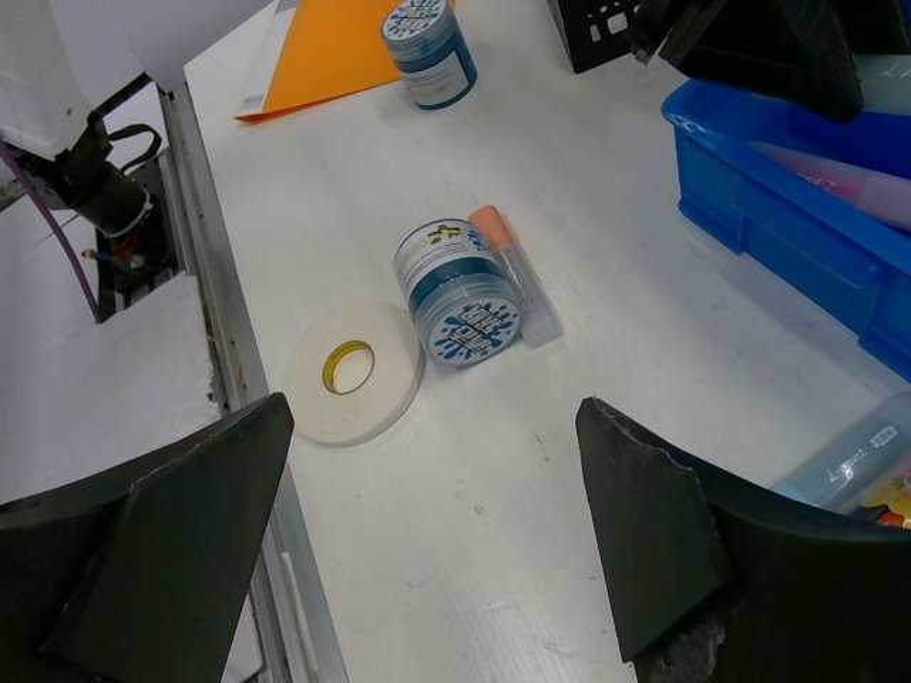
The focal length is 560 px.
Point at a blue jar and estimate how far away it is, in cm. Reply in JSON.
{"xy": [422, 34], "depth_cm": 44.8}
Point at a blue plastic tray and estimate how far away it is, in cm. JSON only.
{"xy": [849, 262], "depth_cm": 23.7}
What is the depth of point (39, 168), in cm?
49.0
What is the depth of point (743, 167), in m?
0.261
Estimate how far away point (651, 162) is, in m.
0.386
